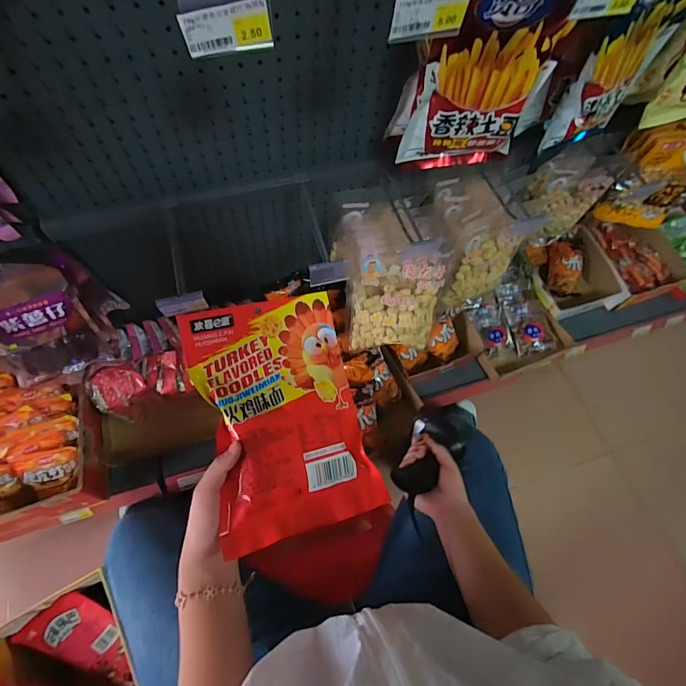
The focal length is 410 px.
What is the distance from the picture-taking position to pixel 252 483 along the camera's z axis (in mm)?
380

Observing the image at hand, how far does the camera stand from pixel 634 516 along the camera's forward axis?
1.072m

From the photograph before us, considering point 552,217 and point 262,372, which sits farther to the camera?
point 552,217

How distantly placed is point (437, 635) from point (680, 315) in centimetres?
117.0

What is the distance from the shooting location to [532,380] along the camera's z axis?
1.229 metres

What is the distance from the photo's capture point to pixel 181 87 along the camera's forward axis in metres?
0.487

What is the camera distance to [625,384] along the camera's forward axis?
1781 millimetres

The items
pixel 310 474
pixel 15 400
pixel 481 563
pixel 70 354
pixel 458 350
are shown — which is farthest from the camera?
pixel 458 350

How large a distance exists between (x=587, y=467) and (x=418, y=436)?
79.3 cm

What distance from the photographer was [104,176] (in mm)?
554

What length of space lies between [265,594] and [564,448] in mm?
1019

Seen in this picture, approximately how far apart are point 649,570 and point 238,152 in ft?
4.369

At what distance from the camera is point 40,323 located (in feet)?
1.974

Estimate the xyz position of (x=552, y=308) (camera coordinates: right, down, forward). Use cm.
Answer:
(50.9, -8.6, 101.5)

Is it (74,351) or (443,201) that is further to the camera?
(443,201)

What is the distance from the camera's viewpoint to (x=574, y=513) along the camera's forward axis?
1.231 m

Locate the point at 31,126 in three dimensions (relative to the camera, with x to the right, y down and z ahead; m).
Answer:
(-0.379, -0.263, 0.466)

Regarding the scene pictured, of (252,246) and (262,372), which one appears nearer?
(262,372)

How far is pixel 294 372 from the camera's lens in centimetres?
44.0

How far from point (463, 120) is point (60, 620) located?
1035 millimetres

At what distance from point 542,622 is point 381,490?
18.3 cm

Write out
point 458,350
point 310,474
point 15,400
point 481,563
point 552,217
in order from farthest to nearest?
point 458,350 → point 552,217 → point 15,400 → point 481,563 → point 310,474

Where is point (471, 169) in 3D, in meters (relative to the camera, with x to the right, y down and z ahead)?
(0.233, -0.320, 0.743)
